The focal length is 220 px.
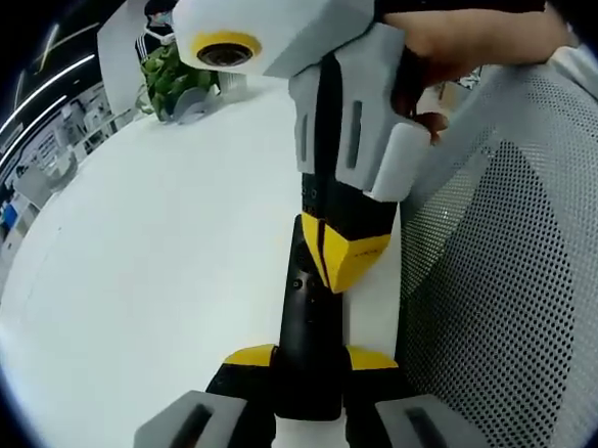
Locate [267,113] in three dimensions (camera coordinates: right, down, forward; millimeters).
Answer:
(-72, -244, 428)

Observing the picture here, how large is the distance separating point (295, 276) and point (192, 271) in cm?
9.3

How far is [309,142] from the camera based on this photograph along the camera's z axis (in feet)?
0.37

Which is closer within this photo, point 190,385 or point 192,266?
point 190,385

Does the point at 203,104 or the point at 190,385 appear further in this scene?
the point at 203,104

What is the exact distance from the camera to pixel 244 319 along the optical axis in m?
0.14

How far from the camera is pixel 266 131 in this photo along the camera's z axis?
35.1 centimetres

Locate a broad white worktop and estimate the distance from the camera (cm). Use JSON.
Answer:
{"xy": [147, 272], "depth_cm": 16.6}

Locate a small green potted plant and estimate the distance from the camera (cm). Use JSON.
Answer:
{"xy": [172, 82], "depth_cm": 43.4}

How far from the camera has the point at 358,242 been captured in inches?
3.72

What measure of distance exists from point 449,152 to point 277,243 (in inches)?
7.30

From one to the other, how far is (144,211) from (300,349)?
10.02 inches

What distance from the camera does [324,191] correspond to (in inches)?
4.55

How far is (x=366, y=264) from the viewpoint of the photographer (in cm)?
10.7

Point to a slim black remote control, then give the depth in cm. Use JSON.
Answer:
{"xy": [306, 328], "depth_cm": 10.7}

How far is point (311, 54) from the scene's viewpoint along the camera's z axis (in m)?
0.08

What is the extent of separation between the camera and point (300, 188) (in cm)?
22.9

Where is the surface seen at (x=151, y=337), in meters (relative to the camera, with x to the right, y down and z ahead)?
(-0.119, 0.086, 0.124)

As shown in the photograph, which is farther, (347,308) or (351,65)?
(347,308)

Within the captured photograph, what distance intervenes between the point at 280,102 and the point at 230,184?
351mm
